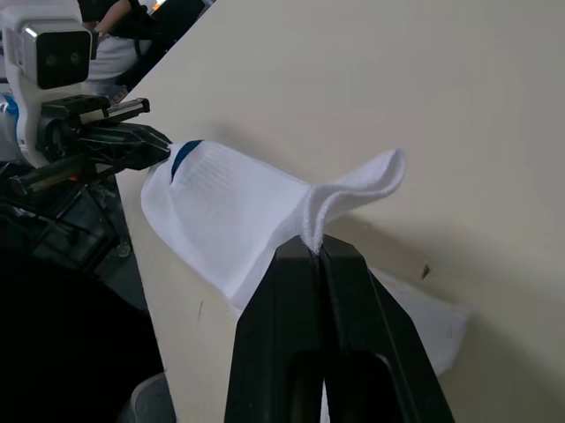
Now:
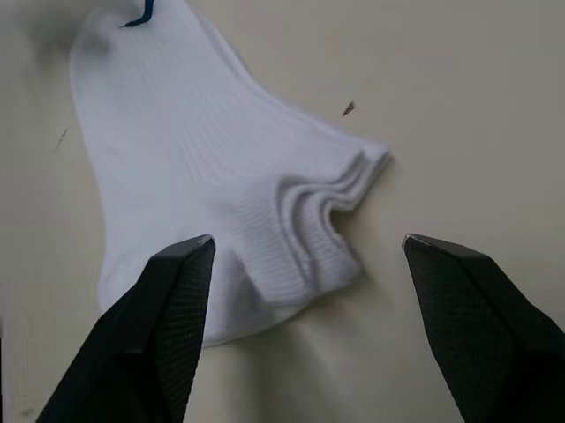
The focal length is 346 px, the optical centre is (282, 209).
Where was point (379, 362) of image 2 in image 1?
out of view
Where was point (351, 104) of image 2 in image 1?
[427, 267]
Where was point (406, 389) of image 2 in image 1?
out of view
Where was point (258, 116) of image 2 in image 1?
hidden
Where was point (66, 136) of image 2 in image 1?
[206, 307]
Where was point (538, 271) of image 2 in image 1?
out of view
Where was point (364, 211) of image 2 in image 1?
[460, 368]
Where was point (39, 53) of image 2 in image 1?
hidden
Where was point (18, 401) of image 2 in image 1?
out of view
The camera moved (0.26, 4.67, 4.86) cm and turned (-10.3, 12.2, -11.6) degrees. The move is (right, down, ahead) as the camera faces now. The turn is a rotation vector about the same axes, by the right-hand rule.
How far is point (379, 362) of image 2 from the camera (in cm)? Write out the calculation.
Match in image 1: out of view, so can't triangulate
Depth by eye ≈ 9.1 cm
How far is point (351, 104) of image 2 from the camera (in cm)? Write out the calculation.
Match in image 1: (427, 267)
Lens distortion: small
With the camera's turn undone = (427, 267) rotated by (10.3, -12.2, 11.6) degrees = (338, 222)
Parallax in y = 222 − 104 = 118 px
Pixels from centre = 222 − 209 = 13 px
Depth = (focal length × move down − pixels from centre × move ahead) ÷ parallax = (346 × 4.67 − 13 × 4.86) ÷ 118 = (1615.82 − 63.18) ÷ 118 = 1552.64 ÷ 118 = 13.2 cm
